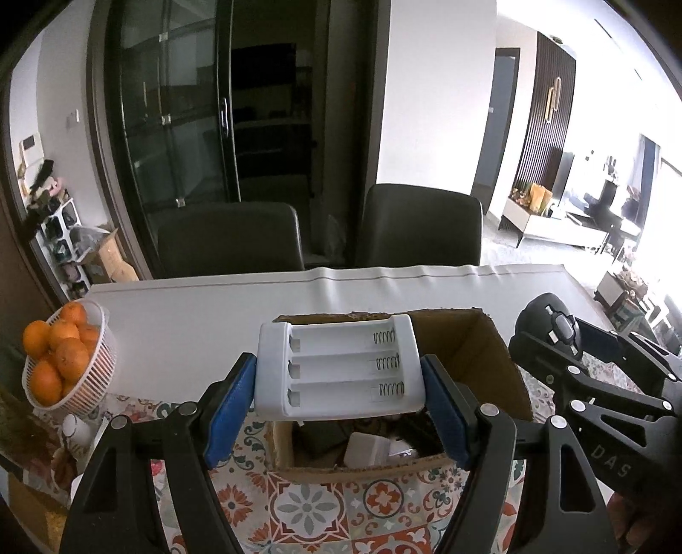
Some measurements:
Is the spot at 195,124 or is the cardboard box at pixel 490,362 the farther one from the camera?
the spot at 195,124

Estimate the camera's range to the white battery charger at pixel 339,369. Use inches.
~4.6 in

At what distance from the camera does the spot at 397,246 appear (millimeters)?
~728 mm

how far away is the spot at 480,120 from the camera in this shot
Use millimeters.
~1039 mm

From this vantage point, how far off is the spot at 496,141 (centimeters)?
~257.3 cm

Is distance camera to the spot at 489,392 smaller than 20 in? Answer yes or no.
yes

